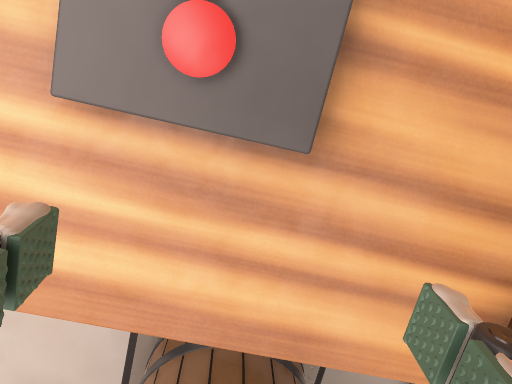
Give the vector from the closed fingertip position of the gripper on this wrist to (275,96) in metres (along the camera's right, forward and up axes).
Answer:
(0.015, 0.092, 0.077)

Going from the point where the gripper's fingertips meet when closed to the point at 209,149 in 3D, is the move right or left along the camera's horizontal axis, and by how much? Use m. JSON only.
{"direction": "left", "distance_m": 0.023}

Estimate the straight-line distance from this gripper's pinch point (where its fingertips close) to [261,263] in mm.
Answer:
157

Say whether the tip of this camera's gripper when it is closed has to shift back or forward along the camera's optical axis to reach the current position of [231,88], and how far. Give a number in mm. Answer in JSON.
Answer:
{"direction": "forward", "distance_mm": 90}

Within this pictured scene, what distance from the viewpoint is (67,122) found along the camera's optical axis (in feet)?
0.89

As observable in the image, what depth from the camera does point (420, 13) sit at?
10.11 inches

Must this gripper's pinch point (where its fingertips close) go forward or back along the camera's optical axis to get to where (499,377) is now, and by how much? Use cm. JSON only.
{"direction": "back", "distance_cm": 4.0}

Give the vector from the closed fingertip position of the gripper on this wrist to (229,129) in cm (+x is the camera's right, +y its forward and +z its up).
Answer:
(-0.9, 9.7, 6.0)

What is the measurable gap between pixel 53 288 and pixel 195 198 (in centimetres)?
11.4

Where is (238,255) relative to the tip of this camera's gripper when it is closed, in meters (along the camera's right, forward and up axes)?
(-0.007, 0.153, -0.015)

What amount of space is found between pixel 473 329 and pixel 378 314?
0.19 m

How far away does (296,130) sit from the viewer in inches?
9.65

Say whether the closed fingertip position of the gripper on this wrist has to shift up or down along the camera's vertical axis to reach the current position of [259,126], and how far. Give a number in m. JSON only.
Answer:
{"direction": "up", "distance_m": 0.062}

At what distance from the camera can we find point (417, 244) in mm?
301

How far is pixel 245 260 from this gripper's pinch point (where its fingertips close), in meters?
0.15

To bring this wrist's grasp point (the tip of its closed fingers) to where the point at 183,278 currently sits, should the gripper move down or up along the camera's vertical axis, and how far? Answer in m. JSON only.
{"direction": "down", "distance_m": 0.030}

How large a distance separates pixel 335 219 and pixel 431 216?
0.06 meters

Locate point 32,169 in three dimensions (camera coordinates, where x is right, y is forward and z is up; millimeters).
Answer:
(-135, 278, 14)

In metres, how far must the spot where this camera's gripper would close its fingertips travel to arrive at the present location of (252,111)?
0.12

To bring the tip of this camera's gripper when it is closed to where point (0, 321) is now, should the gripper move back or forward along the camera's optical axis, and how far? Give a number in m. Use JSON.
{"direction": "back", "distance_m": 0.035}
